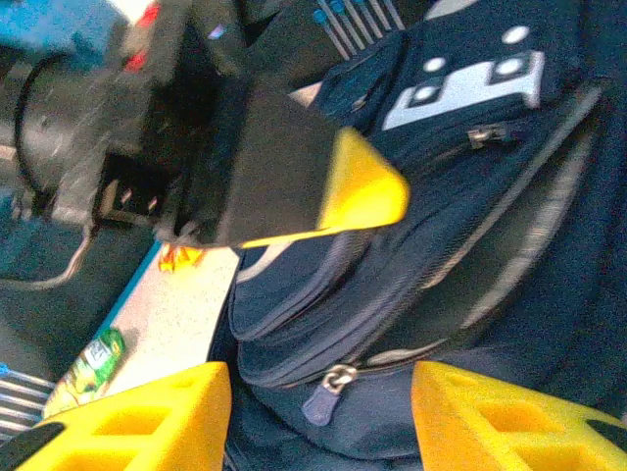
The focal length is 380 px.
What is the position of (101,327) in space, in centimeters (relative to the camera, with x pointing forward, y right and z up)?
(69.8, -39.2, -16.1)

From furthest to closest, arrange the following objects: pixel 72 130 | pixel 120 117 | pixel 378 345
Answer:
pixel 378 345, pixel 72 130, pixel 120 117

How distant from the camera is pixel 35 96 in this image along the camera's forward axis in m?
0.125

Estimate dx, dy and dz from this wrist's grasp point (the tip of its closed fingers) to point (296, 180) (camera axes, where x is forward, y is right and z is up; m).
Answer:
(0.033, -0.007, 0.054)

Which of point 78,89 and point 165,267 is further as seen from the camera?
point 165,267

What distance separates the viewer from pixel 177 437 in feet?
0.202

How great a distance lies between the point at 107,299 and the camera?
705 mm

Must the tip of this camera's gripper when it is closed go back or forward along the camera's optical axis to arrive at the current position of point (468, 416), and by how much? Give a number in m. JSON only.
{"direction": "back", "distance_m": 0.029}

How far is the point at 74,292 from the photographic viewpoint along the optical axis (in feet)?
2.201

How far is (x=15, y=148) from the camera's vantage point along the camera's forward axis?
123mm

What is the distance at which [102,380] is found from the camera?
0.522 meters

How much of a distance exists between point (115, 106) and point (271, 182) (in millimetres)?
49

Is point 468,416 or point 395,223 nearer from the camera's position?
point 468,416

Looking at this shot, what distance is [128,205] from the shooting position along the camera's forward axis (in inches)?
4.40

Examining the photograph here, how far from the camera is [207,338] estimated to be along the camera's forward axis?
444 mm

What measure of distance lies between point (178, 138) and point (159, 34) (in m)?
0.029

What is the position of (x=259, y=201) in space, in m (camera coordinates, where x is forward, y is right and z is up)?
(0.125, -0.018, 0.012)

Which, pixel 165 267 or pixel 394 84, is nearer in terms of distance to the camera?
pixel 394 84

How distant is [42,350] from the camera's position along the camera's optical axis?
64.5cm

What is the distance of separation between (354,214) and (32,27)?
0.738 metres

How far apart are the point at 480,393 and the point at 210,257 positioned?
51.1 cm

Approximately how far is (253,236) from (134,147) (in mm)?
43

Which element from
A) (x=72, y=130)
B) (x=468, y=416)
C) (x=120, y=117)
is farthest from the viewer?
(x=72, y=130)

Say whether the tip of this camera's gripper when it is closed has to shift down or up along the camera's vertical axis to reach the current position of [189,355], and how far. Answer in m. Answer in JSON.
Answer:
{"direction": "down", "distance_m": 0.101}

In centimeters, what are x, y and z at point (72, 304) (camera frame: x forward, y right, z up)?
(67.0, -42.8, -11.5)

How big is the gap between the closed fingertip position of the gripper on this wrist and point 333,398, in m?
0.084

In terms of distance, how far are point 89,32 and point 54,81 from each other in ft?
2.223
